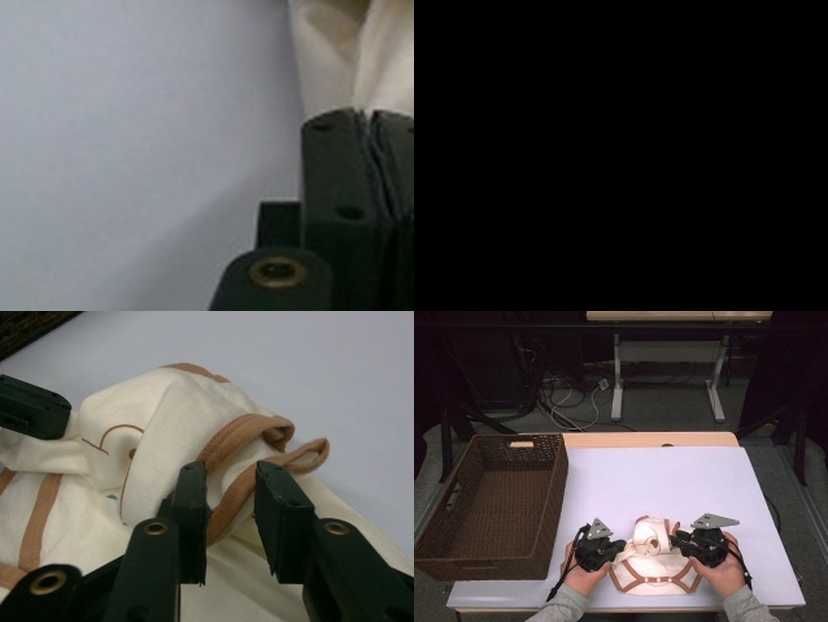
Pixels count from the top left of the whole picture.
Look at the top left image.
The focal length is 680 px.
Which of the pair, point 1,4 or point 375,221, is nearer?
point 375,221

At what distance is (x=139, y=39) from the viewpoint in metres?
0.157

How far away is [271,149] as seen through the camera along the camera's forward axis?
14.3cm

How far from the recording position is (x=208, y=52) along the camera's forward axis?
0.156 m

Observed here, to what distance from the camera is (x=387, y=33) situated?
0.380 feet

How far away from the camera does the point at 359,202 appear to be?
0.084 meters

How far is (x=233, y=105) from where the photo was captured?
0.488ft

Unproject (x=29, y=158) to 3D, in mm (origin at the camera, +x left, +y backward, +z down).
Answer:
(34, -140, 1)

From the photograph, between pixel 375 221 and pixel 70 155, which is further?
pixel 70 155

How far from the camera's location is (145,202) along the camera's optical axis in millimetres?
136

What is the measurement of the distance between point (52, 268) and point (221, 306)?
0.217 feet

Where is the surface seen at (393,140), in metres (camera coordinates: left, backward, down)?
(-0.028, -0.099, -0.002)

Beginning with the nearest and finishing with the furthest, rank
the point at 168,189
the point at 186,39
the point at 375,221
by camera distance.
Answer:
the point at 375,221 → the point at 168,189 → the point at 186,39

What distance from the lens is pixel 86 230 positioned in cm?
13.2

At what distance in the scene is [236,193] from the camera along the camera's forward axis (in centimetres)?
13.7

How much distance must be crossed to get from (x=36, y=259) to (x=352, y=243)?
6.9cm

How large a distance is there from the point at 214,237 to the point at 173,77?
1.55 inches

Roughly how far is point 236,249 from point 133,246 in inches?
0.76

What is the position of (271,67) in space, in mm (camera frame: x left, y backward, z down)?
(-15, -155, -20)

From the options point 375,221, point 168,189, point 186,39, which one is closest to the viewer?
point 375,221

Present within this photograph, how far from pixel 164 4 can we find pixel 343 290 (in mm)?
100

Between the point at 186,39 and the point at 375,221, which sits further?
the point at 186,39
